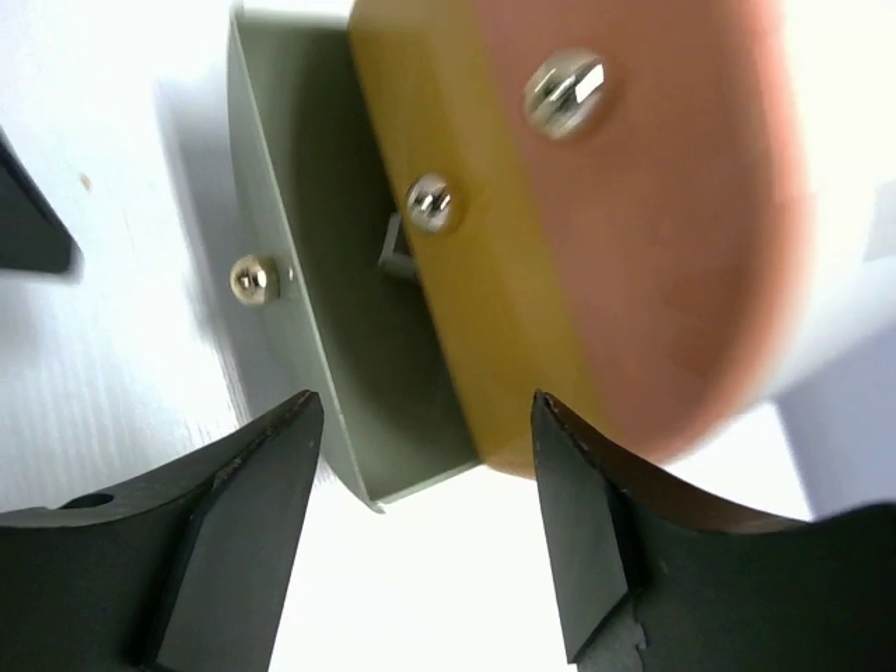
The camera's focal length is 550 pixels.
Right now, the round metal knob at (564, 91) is 90 millimeters from the gripper tips.
